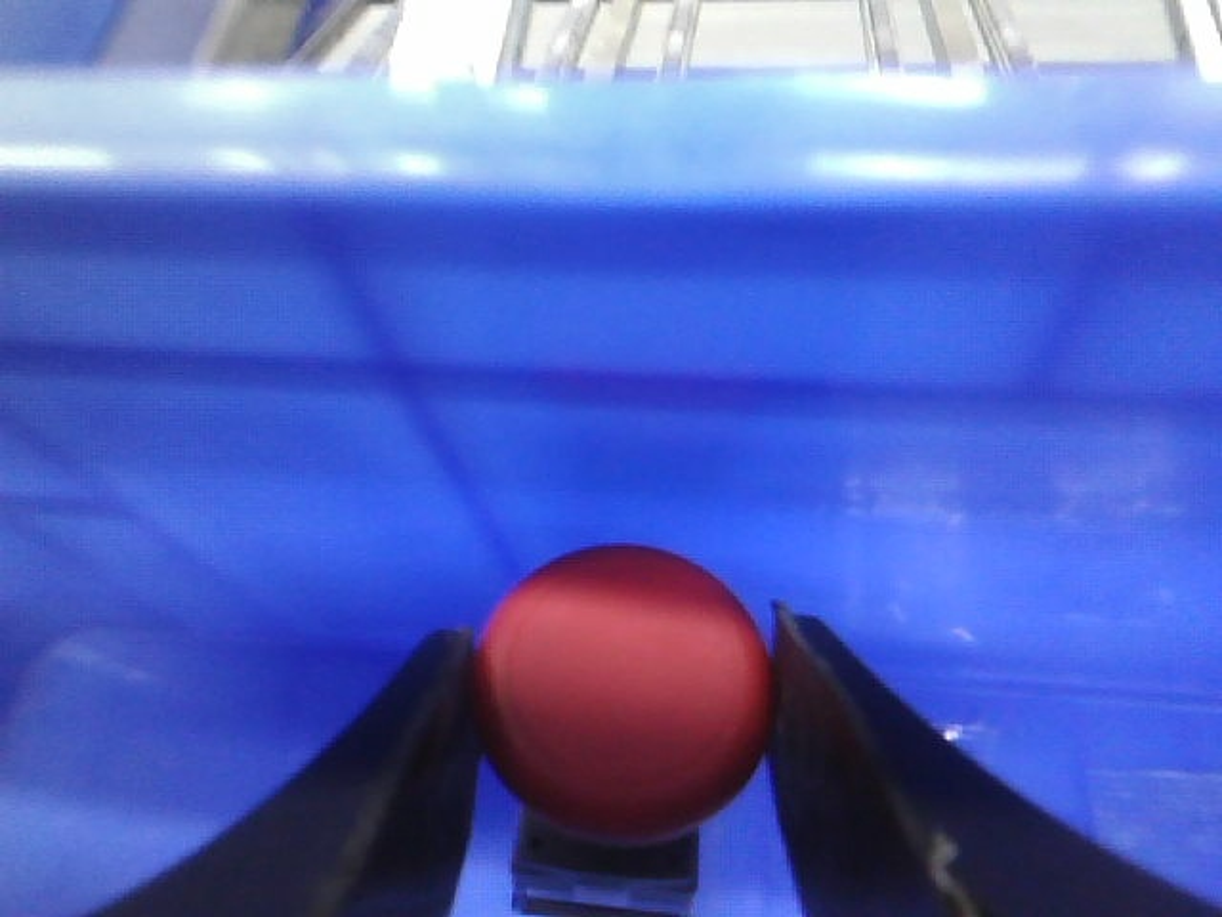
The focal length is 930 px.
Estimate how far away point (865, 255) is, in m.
0.081
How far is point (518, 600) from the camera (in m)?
0.107
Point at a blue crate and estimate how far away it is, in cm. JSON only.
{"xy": [867, 344], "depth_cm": 9.2}
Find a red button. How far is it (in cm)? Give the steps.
Location: (625, 667)
Opposite edges: (623, 547), (623, 841)
Apparent size = 841 − 547 = 294 px
Real size ≈ 3.2 cm
Depth = focal length × real size / apparent size = 930 × 3.2 / 294 = 10.1 cm
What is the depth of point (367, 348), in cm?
10.1
